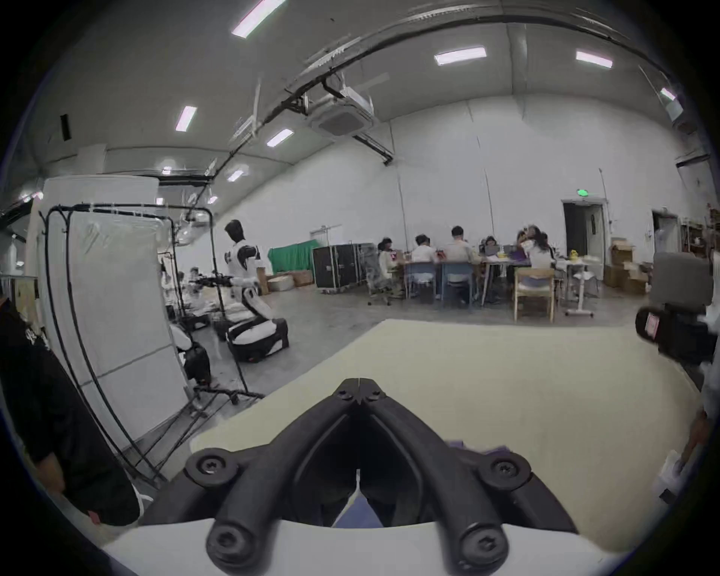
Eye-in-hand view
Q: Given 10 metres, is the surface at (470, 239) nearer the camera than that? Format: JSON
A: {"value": true}
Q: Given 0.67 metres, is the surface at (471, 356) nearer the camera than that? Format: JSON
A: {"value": false}
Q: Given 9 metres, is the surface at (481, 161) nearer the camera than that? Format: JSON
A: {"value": true}
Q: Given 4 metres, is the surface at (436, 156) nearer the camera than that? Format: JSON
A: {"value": false}
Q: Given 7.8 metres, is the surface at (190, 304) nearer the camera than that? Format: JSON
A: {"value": true}
